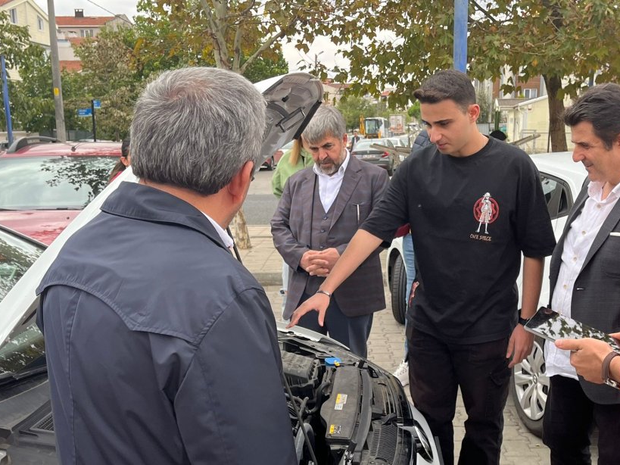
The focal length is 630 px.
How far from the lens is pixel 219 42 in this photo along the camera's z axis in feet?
26.4

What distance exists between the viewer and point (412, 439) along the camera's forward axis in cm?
222

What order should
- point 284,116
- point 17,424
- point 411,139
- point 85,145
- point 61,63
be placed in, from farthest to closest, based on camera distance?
point 61,63 → point 411,139 → point 85,145 → point 284,116 → point 17,424

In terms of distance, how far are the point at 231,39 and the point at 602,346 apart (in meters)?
7.91

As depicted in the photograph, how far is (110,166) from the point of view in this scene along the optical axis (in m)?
6.66

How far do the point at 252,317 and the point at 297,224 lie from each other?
98.6 inches

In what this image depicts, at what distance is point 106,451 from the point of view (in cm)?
122

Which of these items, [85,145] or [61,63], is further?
[61,63]

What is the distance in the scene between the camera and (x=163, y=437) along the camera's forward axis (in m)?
1.21

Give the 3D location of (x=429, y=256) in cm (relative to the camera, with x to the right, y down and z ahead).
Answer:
(54, 11, 284)

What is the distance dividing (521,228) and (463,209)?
10.7 inches

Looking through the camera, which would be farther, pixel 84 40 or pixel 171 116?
pixel 84 40

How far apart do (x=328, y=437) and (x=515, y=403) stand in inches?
97.2

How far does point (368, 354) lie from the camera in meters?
5.26

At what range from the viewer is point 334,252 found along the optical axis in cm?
343

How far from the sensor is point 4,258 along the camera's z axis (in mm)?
2956

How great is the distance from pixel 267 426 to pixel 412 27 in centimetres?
769

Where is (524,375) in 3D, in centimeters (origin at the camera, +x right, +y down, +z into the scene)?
(134, 89, 391)

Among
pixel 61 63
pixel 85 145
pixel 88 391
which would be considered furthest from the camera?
pixel 61 63

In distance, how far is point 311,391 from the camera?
221cm

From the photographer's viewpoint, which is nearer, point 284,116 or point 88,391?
point 88,391

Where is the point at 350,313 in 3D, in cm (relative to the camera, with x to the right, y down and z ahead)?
(23, 46, 353)

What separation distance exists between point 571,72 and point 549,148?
397cm
